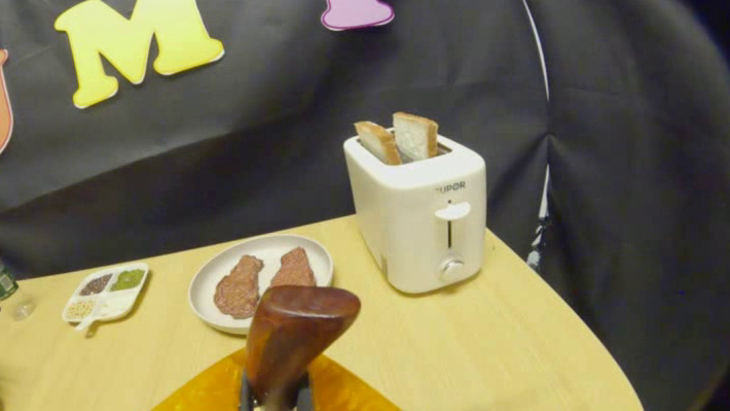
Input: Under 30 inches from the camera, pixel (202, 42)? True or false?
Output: true
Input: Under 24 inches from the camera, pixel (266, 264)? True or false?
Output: true
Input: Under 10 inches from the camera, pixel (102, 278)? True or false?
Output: false
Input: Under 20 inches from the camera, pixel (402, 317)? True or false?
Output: true
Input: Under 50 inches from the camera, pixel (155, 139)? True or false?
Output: true
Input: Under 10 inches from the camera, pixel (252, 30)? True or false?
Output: false
